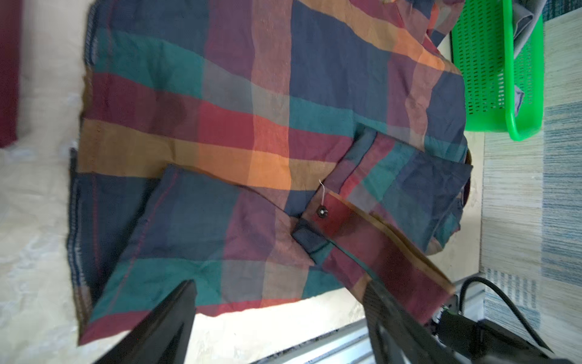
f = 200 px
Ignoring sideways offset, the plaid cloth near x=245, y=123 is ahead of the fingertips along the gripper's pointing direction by 14.2 centimeters.
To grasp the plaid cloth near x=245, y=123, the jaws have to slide left.
